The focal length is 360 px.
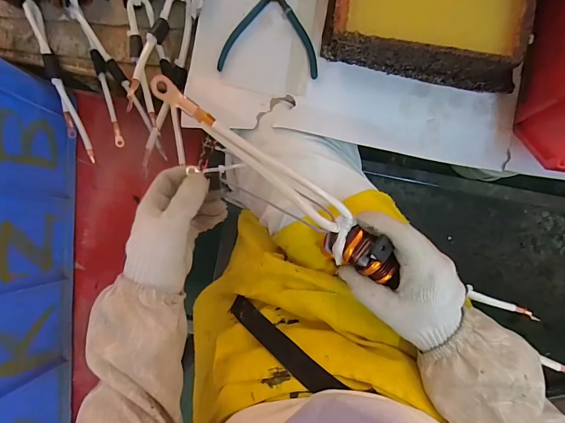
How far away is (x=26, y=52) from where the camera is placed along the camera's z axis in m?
0.513

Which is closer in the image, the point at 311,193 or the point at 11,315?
the point at 311,193

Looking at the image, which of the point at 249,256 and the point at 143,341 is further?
the point at 249,256

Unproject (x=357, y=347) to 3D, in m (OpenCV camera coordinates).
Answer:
(0.078, 0.141, 0.368)

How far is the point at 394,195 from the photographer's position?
1217 mm

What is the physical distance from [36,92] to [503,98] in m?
0.598

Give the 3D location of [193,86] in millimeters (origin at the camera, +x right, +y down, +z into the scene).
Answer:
(-113, -159, 451)

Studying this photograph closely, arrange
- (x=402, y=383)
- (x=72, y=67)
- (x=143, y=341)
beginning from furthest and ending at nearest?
(x=72, y=67) > (x=402, y=383) > (x=143, y=341)

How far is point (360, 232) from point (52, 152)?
44.5 centimetres

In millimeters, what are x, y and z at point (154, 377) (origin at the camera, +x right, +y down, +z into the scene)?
(-111, 143, 308)

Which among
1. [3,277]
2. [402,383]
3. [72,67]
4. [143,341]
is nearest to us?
[143,341]

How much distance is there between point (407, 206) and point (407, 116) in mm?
827

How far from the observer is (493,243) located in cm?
119.4

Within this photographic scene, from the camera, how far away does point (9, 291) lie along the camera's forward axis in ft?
1.430

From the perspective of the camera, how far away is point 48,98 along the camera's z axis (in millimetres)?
494

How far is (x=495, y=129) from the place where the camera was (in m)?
0.431

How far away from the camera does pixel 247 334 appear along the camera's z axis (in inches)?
15.65

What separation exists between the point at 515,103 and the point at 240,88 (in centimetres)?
33.5

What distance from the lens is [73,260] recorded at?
54.0 cm

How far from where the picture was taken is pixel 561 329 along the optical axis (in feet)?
3.730

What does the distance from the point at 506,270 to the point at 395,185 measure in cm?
44.9

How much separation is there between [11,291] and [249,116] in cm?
36.4

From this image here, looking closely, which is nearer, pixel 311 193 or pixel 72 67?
pixel 311 193
